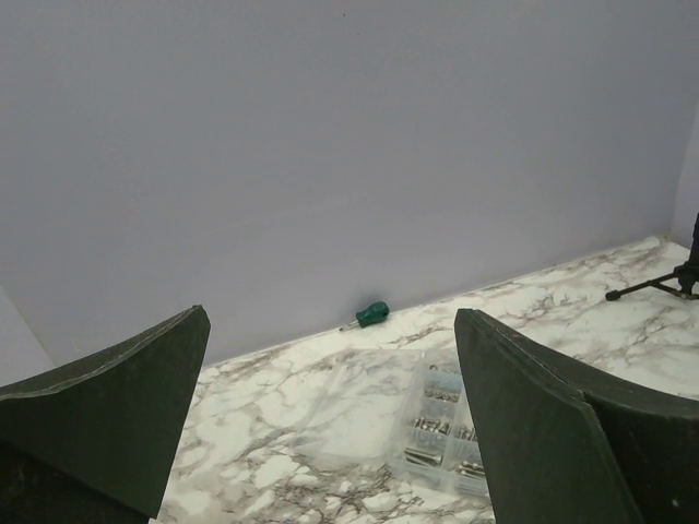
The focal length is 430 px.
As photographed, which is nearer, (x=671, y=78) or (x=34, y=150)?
(x=34, y=150)

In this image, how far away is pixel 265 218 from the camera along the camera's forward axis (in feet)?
2.21

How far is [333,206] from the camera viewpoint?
2.268ft

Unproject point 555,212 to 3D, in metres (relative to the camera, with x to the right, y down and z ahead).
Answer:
(0.383, -0.104, 0.803)

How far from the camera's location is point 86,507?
0.269 feet

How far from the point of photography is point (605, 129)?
75.0cm

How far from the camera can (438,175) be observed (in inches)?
27.99

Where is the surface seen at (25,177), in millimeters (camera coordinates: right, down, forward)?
(-437, -120, 566)

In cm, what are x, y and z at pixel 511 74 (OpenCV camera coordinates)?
(25.0, -30.2, 66.5)

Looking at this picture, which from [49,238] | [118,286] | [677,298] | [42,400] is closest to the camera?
[42,400]

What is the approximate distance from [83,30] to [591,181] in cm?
83.2

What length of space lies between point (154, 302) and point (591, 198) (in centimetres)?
80.8

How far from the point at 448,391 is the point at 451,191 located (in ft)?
1.09

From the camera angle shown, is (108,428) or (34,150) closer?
(108,428)

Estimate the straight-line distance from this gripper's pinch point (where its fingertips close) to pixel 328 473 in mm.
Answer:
454

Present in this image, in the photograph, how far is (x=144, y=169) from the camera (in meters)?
0.60

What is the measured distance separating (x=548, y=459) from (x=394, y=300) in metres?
0.72

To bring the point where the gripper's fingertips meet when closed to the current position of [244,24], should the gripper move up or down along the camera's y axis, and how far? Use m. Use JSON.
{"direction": "up", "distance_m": 0.334}

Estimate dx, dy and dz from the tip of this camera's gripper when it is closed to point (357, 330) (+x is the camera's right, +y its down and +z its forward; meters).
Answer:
(0.016, 0.095, 0.625)

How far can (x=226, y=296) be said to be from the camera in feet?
2.35

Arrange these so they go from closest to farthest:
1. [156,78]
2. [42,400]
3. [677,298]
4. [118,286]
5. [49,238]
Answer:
[42,400], [156,78], [49,238], [118,286], [677,298]

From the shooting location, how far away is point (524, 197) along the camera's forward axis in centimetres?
77.2

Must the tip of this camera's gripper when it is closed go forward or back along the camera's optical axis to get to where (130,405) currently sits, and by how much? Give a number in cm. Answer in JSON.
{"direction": "back", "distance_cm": 5.1}

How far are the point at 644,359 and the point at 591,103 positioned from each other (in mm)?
427

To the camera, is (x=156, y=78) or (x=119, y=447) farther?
(x=156, y=78)

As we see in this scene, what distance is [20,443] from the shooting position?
66mm

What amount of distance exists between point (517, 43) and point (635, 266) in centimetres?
47.2
